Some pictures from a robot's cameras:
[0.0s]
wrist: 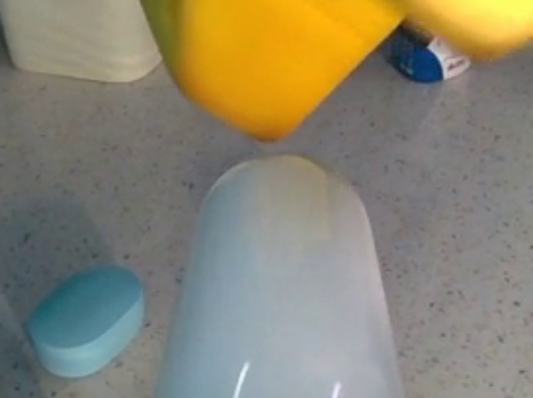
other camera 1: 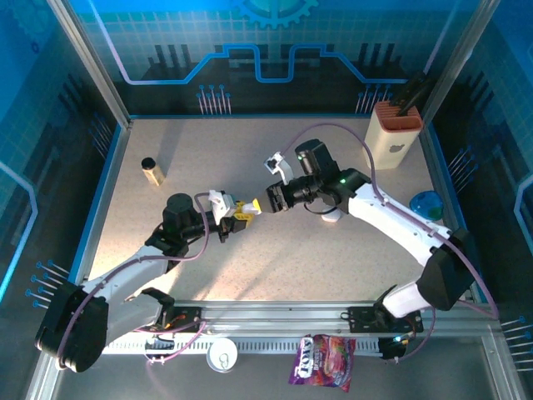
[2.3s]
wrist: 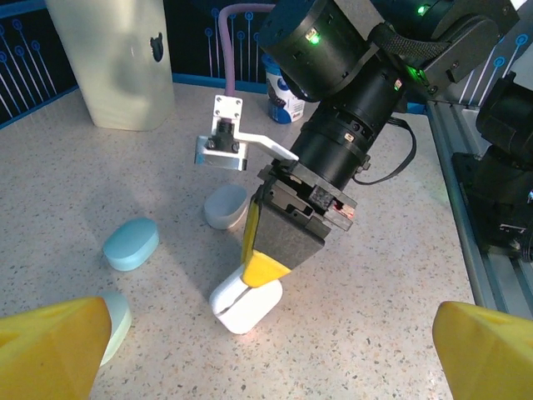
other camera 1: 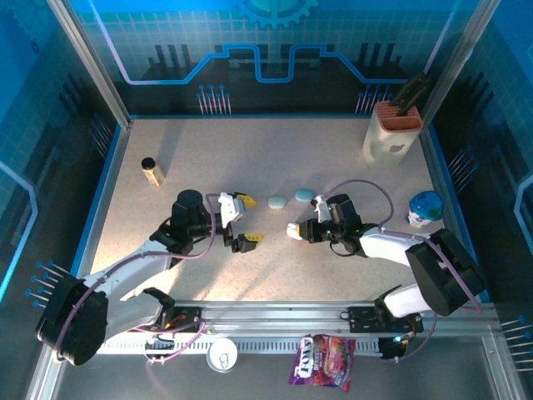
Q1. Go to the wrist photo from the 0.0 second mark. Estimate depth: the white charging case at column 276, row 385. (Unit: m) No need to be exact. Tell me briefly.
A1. 0.06 m.

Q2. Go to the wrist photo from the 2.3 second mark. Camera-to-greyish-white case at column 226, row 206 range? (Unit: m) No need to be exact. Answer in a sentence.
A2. I'd say 0.36 m.

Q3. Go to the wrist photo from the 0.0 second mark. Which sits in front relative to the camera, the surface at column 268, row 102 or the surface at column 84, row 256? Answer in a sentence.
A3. Pretty sure it's the surface at column 268, row 102.

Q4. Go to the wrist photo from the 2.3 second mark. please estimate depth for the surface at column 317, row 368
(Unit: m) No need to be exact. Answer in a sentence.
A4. It's roughly 0.26 m from the lens.

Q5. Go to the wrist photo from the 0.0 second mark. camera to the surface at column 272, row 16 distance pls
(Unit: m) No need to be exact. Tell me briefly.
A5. 0.10 m, roughly.

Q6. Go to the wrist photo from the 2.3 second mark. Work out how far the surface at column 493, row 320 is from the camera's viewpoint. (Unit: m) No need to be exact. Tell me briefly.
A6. 0.07 m or so.

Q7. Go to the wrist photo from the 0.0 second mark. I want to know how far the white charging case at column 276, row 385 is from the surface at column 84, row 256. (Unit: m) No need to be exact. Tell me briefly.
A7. Just about 0.38 m.

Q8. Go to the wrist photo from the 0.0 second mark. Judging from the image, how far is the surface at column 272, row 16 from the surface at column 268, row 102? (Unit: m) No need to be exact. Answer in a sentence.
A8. That's roughly 0.01 m.

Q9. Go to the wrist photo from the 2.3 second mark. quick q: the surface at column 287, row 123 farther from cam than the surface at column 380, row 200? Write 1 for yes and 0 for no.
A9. 1

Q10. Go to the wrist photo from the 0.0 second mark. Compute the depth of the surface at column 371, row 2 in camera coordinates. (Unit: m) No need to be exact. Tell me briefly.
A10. About 0.10 m.

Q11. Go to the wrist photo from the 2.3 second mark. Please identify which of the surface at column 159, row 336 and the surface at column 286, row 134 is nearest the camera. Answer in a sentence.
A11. The closer one is the surface at column 159, row 336.

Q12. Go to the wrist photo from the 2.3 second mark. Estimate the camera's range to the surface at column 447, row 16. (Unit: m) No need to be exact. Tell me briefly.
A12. Around 0.21 m.

